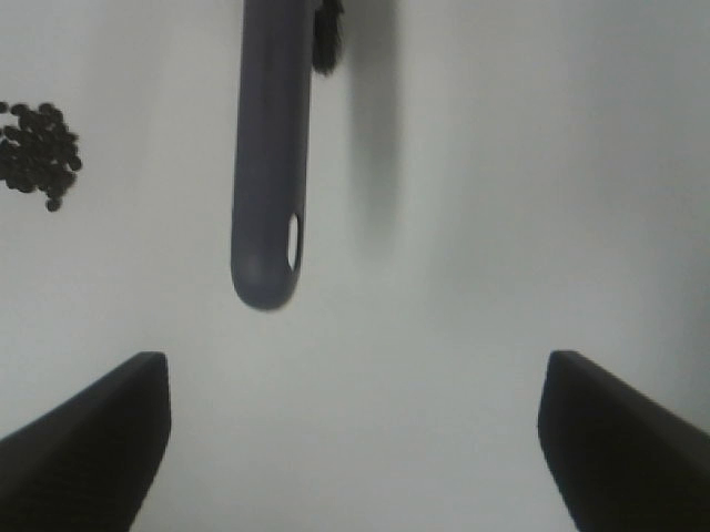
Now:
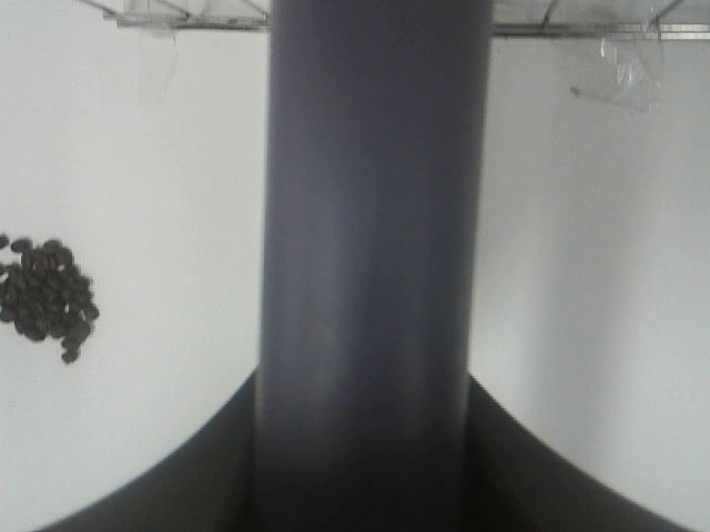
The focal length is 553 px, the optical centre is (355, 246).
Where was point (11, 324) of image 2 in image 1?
[4, 180]
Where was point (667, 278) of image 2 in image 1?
[502, 100]
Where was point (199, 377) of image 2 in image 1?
[164, 211]
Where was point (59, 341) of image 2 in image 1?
[45, 192]
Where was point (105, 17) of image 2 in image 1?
out of view
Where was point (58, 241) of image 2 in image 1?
[50, 103]
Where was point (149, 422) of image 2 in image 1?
[119, 257]
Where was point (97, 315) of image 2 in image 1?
[79, 166]
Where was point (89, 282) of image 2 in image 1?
[75, 137]
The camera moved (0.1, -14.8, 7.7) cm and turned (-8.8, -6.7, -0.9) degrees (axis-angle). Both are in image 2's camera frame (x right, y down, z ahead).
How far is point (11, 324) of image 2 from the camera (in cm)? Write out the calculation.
Match in image 1: (4, 180)
Lens distortion: small
With the camera's turn undone = (4, 180) rotated by (8.8, 6.7, 0.9) degrees = (82, 94)
Disparity in y = 94 - 324 = -230 px
Pixels from centre = 94 - 246 = -152 px
Depth = (focal length * move down - pixels from centre * move ahead) / disparity = (553 * (-14.8) - (-152) * 7.7) / (-230) = (-8184.4 - (-1170.4)) / (-230) = -7014 / (-230) = 30.5 cm
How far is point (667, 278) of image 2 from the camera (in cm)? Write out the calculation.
Match in image 1: (502, 100)
Lens distortion: small
With the camera's turn undone = (502, 100) rotated by (8.8, 6.7, 0.9) degrees = (588, -1)
Disparity in y = -1 - 278 = -279 px
Pixels from centre = -1 - 246 = -247 px
Depth = (focal length * move down - pixels from centre * move ahead) / disparity = (553 * (-14.8) - (-247) * 7.7) / (-279) = (-8184.4 - (-1901.9)) / (-279) = -6282.5 / (-279) = 22.5 cm
